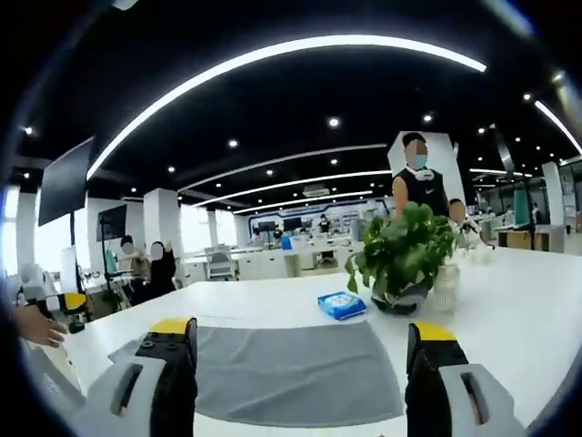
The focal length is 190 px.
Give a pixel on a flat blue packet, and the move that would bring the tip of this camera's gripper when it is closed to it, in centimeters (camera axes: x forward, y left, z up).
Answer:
[343, 305], offset (43.0, -12.5, -16.9)

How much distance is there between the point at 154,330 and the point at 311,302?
68.8 cm

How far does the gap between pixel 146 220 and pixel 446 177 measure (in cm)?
630.0

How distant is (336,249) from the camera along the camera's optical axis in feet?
9.367

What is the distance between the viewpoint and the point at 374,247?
0.532 metres

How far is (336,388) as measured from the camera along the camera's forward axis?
248 millimetres

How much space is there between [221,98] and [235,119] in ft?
1.641

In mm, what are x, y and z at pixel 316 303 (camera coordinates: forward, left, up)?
(699, -63, -269)

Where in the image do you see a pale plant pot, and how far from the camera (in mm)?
[445, 289], 400 mm

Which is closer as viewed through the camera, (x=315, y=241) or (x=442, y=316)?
(x=442, y=316)

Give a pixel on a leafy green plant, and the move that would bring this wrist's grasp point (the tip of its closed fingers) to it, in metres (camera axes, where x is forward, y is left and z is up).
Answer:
(400,251), offset (0.311, -0.245, 0.008)

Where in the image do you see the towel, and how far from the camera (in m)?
[296,370], 0.318 m

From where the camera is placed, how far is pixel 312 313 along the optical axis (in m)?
0.612

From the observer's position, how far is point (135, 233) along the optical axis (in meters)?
3.307

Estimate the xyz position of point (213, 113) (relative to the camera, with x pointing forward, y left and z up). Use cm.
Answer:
(217.7, 124.3, 172.6)

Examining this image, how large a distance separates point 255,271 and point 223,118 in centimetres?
242.3

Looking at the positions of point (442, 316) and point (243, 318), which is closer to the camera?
point (442, 316)

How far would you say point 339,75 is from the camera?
1830 millimetres

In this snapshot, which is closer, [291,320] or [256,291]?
[291,320]

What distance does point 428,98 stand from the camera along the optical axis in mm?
2016

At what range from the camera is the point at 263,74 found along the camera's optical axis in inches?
67.42
